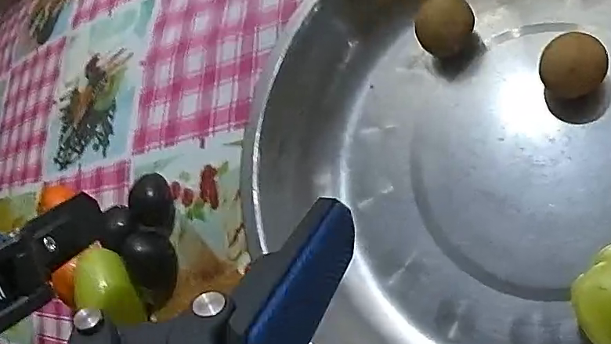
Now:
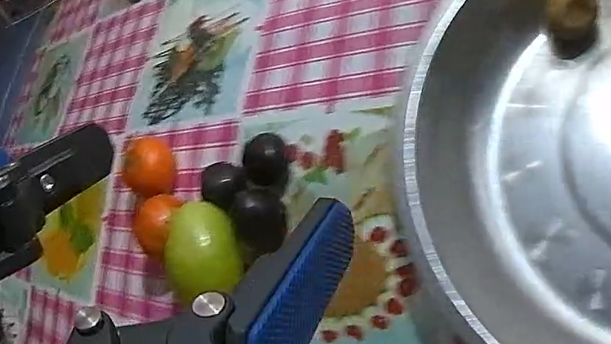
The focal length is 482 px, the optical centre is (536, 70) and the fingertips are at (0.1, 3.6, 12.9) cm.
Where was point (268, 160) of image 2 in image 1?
[150, 201]
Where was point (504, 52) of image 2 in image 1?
[354, 71]
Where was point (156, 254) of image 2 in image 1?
[68, 300]
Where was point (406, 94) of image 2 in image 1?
[255, 125]
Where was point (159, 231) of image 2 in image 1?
[68, 278]
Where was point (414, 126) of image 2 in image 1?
[258, 159]
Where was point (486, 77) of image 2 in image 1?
[335, 99]
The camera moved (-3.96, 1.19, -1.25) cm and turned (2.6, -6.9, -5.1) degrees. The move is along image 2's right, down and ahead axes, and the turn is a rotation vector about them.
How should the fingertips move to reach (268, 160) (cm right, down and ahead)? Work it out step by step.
Same point in image 1: (150, 201)
Lens distortion: too large to triangulate
Depth by eye ≈ 19.0 cm
Right of the camera ≈ -12.0 cm
Down from the camera ≈ 4.0 cm
From the fingertips = (right, down, depth) - fingertips = (-12.0, 4.0, 19.0) - (0.1, 3.6, 12.9) = (-12.1, 0.4, 6.1) cm
Would closing now pinch that exact spot? no
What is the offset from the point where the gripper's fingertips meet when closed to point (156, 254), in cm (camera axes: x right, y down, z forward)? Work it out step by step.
Same point in image 1: (68, 300)
Lens distortion: too large to triangulate
Depth by eye ≈ 16.4 cm
Right of the camera ≈ -18.2 cm
Down from the camera ≈ 8.8 cm
From the fingertips = (right, down, depth) - fingertips = (-18.2, 8.8, 16.4) - (0.1, 3.6, 12.9) = (-18.3, 5.2, 3.5) cm
Would closing now pinch that exact spot? no
